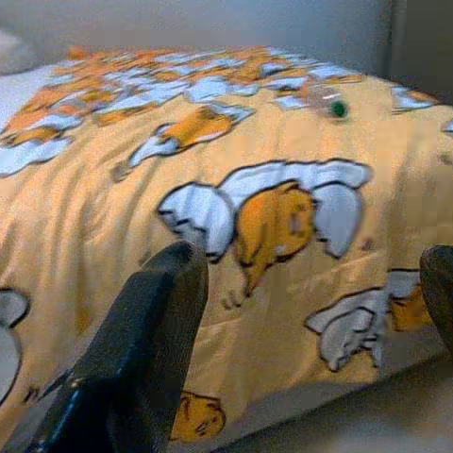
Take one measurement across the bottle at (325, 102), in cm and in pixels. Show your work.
Actual size ~ 5.5 cm
Endpoints: (320, 113), (333, 88)
Size in the image = sqrt((333 - 320)**2 + (113 - 88)**2) = 28 px
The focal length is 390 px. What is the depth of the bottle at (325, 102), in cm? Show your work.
Distance from the camera = focal length * actual size / size in the image = 390 * 5.5 / 28 = 76.6 cm
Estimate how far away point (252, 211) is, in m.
0.536
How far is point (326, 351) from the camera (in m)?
0.641
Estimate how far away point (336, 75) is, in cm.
98.0
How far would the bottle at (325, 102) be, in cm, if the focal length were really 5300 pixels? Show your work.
Distance from the camera = focal length * actual size / size in the image = 5300 * 5.5 / 28 = 1041.1 cm
